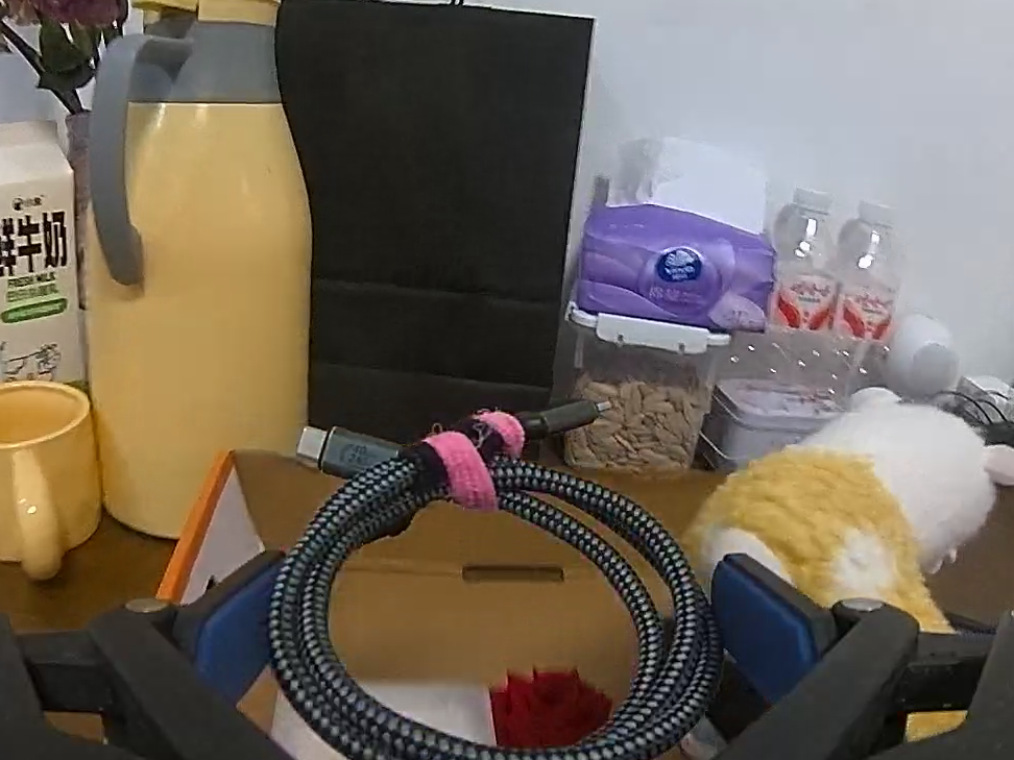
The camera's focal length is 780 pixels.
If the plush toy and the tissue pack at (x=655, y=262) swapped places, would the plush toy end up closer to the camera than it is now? no
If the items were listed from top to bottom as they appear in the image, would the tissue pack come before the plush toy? yes
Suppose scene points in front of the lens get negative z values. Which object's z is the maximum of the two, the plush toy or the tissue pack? the plush toy
